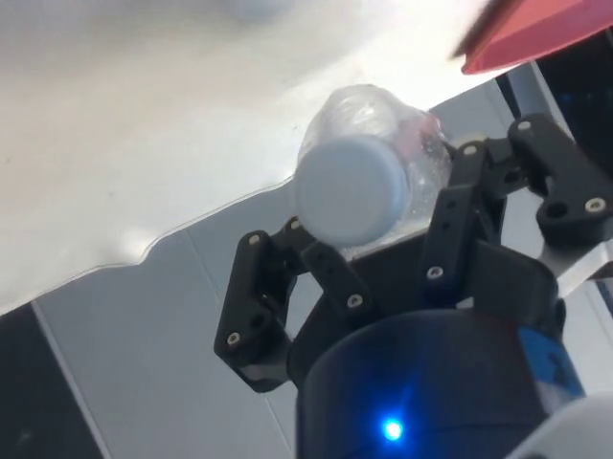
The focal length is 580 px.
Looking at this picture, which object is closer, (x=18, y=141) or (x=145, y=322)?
(x=18, y=141)

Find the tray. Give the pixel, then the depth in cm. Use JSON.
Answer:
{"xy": [537, 29], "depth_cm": 51.6}

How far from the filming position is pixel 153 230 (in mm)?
679

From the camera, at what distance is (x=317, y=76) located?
37.3 centimetres

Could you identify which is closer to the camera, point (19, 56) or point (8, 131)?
point (19, 56)

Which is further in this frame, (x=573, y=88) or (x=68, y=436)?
(x=573, y=88)

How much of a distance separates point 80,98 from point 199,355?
41.80 inches

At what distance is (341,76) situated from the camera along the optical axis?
0.396 meters

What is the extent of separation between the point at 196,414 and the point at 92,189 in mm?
952

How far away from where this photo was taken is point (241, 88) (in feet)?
1.073

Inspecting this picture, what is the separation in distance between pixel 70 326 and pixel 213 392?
1.111ft

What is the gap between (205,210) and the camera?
2.349 ft

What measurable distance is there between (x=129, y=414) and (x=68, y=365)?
16.9cm

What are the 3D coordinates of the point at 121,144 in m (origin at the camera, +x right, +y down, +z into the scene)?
(-0.105, -0.053, 0.329)

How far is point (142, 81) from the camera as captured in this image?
0.257m

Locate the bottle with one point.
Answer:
(420,153)

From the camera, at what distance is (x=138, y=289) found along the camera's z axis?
1.258m

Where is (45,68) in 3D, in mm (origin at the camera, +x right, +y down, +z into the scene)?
(-93, -61, 208)

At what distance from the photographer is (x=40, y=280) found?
660 millimetres
